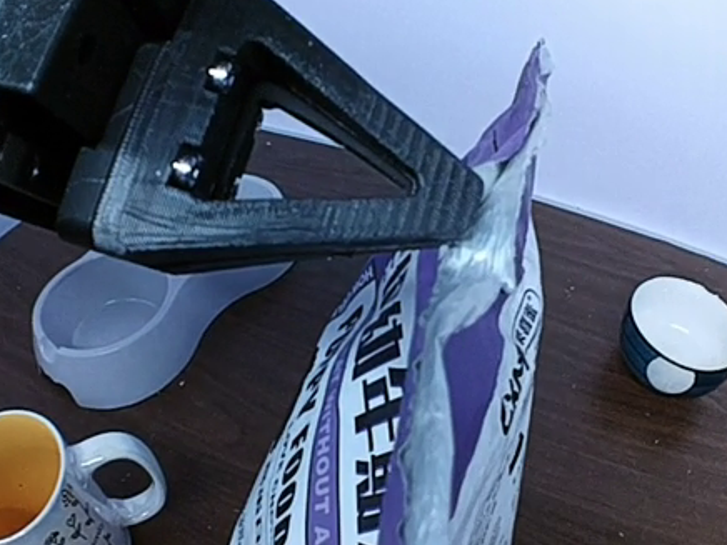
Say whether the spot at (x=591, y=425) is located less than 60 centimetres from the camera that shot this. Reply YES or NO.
YES
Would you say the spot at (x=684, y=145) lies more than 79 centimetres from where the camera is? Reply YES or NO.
NO
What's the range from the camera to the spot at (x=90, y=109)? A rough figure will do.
10 centimetres
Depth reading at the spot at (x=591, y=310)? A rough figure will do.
52 centimetres
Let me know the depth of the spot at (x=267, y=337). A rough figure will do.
49 centimetres
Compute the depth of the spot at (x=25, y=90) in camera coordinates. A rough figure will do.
8 centimetres
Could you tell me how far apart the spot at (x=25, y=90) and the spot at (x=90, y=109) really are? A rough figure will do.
2 centimetres
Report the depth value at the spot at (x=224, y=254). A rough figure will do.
11 centimetres
